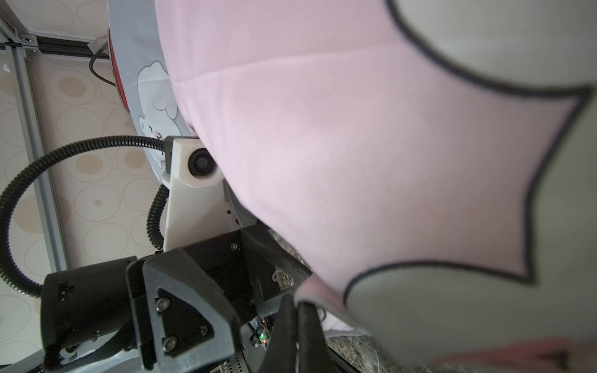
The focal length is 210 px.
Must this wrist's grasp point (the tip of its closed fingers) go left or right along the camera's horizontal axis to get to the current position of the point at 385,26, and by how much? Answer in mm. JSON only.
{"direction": "right", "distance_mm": 18}

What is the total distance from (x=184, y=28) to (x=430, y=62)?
0.077 metres

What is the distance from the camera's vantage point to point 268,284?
164mm

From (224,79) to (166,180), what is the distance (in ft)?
0.400

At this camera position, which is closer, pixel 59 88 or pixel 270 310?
pixel 270 310

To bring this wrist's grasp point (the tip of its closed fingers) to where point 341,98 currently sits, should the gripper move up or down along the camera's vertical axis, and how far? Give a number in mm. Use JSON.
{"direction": "up", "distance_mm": 69}

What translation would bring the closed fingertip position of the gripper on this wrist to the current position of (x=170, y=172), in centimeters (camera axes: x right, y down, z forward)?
(-9.1, -5.9, 5.5)

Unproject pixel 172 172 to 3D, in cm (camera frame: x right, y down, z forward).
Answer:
(-8.8, -0.8, 14.8)

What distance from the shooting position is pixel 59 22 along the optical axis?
52.5 centimetres

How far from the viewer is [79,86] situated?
613mm

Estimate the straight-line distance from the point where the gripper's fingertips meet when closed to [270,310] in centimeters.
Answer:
7.4

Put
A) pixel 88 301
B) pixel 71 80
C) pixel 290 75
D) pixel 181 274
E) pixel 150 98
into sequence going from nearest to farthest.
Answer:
1. pixel 290 75
2. pixel 181 274
3. pixel 88 301
4. pixel 150 98
5. pixel 71 80

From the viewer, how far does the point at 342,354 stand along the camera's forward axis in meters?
0.257

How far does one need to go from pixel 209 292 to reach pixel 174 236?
0.242 feet

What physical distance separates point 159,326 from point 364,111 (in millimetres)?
155

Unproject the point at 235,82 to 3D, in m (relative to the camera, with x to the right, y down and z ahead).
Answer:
(-0.018, -0.028, 0.061)

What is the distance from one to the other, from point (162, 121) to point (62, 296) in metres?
0.204

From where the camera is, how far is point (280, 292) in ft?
0.499

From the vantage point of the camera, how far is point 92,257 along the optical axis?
0.585m

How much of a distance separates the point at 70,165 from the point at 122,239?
0.235 m

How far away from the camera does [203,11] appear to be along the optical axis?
2.48 inches

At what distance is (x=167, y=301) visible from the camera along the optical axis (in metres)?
0.126

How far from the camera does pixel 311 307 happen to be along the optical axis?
81 millimetres

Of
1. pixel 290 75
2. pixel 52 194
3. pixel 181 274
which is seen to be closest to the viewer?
pixel 290 75

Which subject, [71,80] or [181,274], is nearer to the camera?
[181,274]

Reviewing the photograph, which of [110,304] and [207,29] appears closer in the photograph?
[207,29]

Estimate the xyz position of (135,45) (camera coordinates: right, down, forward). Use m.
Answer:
(-0.217, -0.175, 0.280)
